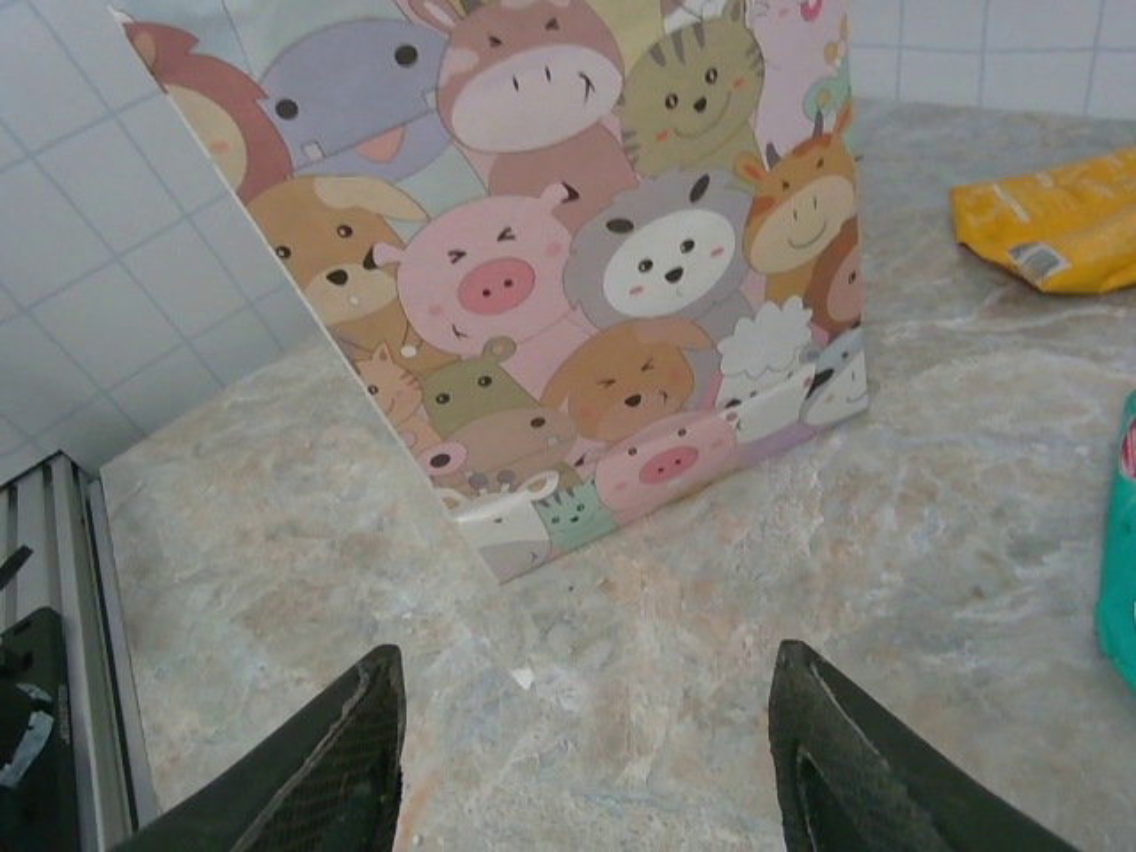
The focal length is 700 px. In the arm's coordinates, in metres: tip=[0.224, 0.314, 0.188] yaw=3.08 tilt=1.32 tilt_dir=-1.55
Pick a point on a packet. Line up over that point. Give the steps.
Packet: at (1055, 226)
Going straight down, the gripper lands: below the picture
Gap right in the picture ≈ 0.227 m
Gap up in the picture ≈ 0.319 m
Picture right, in the arm's axes = (cos(yaw), sin(yaw)) = (cos(3.08), sin(3.08)) = (-0.998, 0.062)
Picture up, in the arm's axes = (-sin(yaw), cos(yaw)) = (-0.062, -0.998)
Move = gap right × picture right + gap up × picture up = 0.227 × (-0.998, 0.062) + 0.319 × (-0.062, -0.998) = (-0.246, -0.304) m
Goal = tip + move = (0.224, 0.314) + (-0.246, -0.304) = (-0.022, 0.010) m
Distance to move = √((-0.246)² + (-0.304)²) = 0.391 m
Lined up to begin with (within 0.02 m)? 0.391 ≥ 0.02, so no
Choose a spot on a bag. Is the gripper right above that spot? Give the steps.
Bag: at (561, 220)
Going straight down, the gripper lands: below the picture
Gap right in the picture ≈ -0.009 m
Gap up in the picture ≈ 0.166 m
Picture right, in the arm's axes = (cos(yaw), sin(yaw)) = (cos(3.08), sin(3.08)) = (-0.998, 0.062)
Picture up, in the arm's axes = (-sin(yaw), cos(yaw)) = (-0.062, -0.998)
Move = gap right × picture right + gap up × picture up = -0.009 × (-0.998, 0.062) + 0.166 × (-0.062, -0.998) = (-0.001, -0.166) m
Goal = tip + move = (0.224, 0.314) + (-0.001, -0.166) = (0.223, 0.148) m
Distance to move = √((-0.001)² + (-0.166)²) = 0.166 m
Lined up (within 0.02 m)? 0.166 ≥ 0.02, so no
